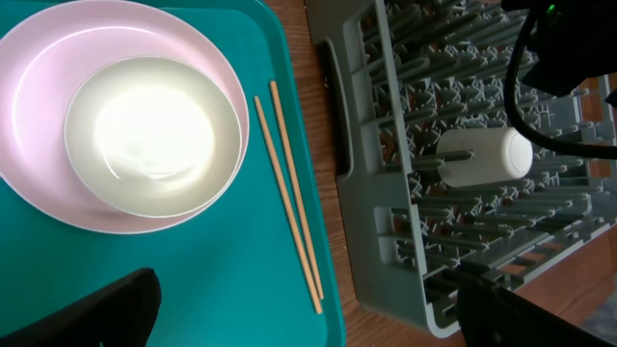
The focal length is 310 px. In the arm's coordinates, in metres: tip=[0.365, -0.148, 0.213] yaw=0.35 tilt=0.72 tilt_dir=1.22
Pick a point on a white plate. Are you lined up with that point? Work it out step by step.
White plate: at (39, 115)
Going straight down, the gripper lands at: (191, 225)
Error right in the image ≈ -0.111 m
Error up in the image ≈ 0.086 m
Image right, in the arm's axes = (cos(yaw), sin(yaw)) = (cos(0.35), sin(0.35)) = (0.939, 0.343)
Image up, in the arm's axes = (-sin(yaw), cos(yaw)) = (-0.343, 0.939)
Move = error right × image right + error up × image up = -0.111 × (0.939, 0.343) + 0.086 × (-0.343, 0.939) = (-0.134, 0.043) m
Goal = tip + move = (0.365, -0.148) + (-0.134, 0.043) = (0.231, -0.105) m
Length of the move = √((-0.134)² + 0.043²) = 0.141 m
Lined up (within 0.02 m)? 0.141 ≥ 0.02, so no
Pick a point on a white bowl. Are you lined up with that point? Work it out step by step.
White bowl: at (153, 135)
Going straight down, the gripper lands at: (191, 225)
Error right in the image ≈ -0.034 m
Error up in the image ≈ 0.078 m
Image right, in the arm's axes = (cos(yaw), sin(yaw)) = (cos(0.35), sin(0.35)) = (0.939, 0.343)
Image up, in the arm's axes = (-sin(yaw), cos(yaw)) = (-0.343, 0.939)
Move = error right × image right + error up × image up = -0.034 × (0.939, 0.343) + 0.078 × (-0.343, 0.939) = (-0.059, 0.062) m
Goal = tip + move = (0.365, -0.148) + (-0.059, 0.062) = (0.306, -0.086) m
Length of the move = √((-0.059)² + 0.062²) = 0.086 m
Lined up (within 0.02 m)? 0.086 ≥ 0.02, so no
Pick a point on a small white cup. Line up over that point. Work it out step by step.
Small white cup: at (487, 157)
Going straight down, the gripper lands at: (191, 225)
Error right in the image ≈ 0.292 m
Error up in the image ≈ 0.072 m
Image right, in the arm's axes = (cos(yaw), sin(yaw)) = (cos(0.35), sin(0.35)) = (0.939, 0.343)
Image up, in the arm's axes = (-sin(yaw), cos(yaw)) = (-0.343, 0.939)
Move = error right × image right + error up × image up = 0.292 × (0.939, 0.343) + 0.072 × (-0.343, 0.939) = (0.249, 0.168) m
Goal = tip + move = (0.365, -0.148) + (0.249, 0.168) = (0.614, 0.020) m
Length of the move = √(0.249² + 0.168²) = 0.300 m
Already lined up (within 0.02 m)? 0.300 ≥ 0.02, so no
